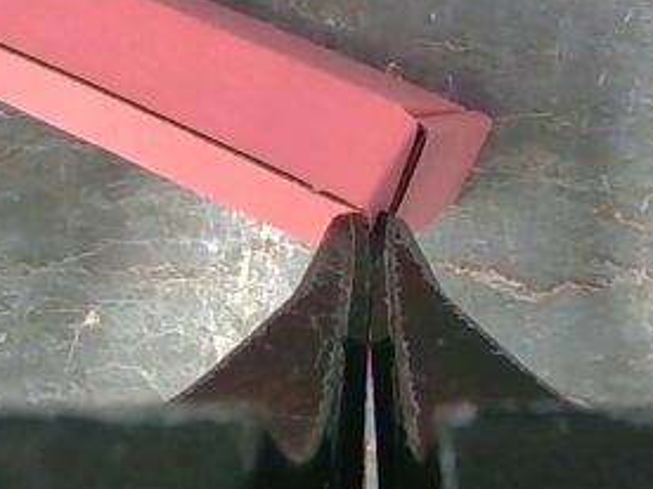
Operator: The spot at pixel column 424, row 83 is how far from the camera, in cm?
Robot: 22.5cm
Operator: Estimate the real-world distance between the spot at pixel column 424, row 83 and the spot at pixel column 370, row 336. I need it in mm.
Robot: 136mm
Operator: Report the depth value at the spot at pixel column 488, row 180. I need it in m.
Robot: 0.224m
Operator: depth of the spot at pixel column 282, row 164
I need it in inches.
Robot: 5.8in
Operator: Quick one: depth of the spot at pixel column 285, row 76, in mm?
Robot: 153mm
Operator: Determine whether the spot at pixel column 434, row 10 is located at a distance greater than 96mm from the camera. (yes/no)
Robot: yes
